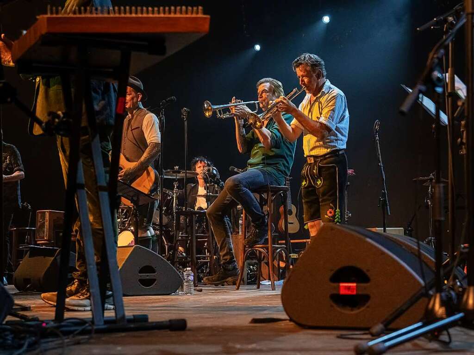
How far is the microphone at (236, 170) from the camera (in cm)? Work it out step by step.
Edges: (229, 168), (242, 172)
Actual span across the line of sight ≈ 19.6 cm
Span in the image = √((242 - 229)² + (172 - 168)²) = 14 px
Focal length ≈ 560 px
Distance = focal length × actual span / span in the image = 560 × 19.6 / 14 = 784.0 cm
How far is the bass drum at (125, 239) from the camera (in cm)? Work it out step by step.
Edges: (117, 238), (134, 238)
Actual span across the line of sight ≈ 18.2 cm
Span in the image = 134 - 117 = 17 px
Distance = focal length × actual span / span in the image = 560 × 18.2 / 17 = 599.5 cm
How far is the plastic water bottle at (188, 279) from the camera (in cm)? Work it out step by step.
Edges: (188, 267), (188, 294)
Actual span across the line of sight ≈ 22.5 cm
Span in the image = 294 - 267 = 27 px
Distance = focal length × actual span / span in the image = 560 × 22.5 / 27 = 466.7 cm
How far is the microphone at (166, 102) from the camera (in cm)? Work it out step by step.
Edges: (159, 106), (176, 97)
Actual span across the line of sight ≈ 18.6 cm
Span in the image = √((176 - 159)² + (106 - 97)²) = 19 px
Distance = focal length × actual span / span in the image = 560 × 18.6 / 19 = 548.2 cm
